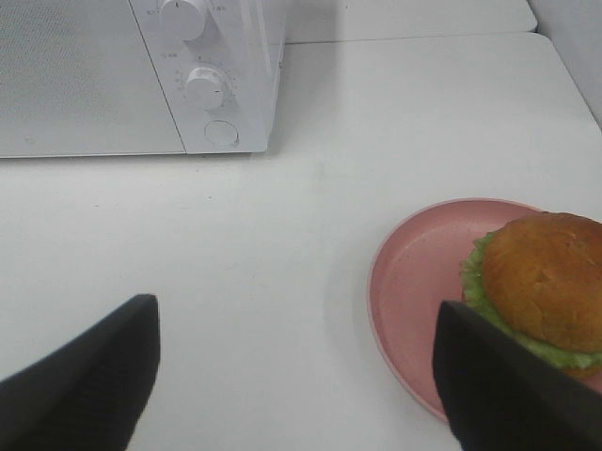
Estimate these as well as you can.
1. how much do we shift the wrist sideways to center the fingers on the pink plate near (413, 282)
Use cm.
Right: 10.2 centimetres.
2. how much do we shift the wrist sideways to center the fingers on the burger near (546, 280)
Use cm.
Right: 15.4 centimetres.
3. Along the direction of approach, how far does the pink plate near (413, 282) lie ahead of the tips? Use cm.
25.6 centimetres.
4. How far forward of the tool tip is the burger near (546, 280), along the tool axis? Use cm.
15.3 centimetres.
